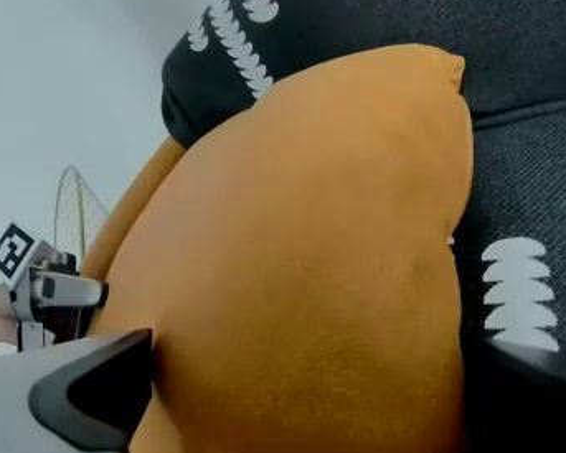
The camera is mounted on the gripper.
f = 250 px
Query: Distance from camera: which is greater, the spot at pixel column 375, row 15 or the spot at pixel column 477, row 132?
Result: The spot at pixel column 477, row 132
Query: Is the spot at pixel column 537, row 241 more remote from the camera than the spot at pixel column 177, row 43? (Y/N)
Result: N
Query: Give the depth of the spot at pixel column 535, row 224 relative to the camera.
Result: 16.1cm
Query: How far does the camera sit from the spot at pixel column 259, row 60?
Result: 32.7cm
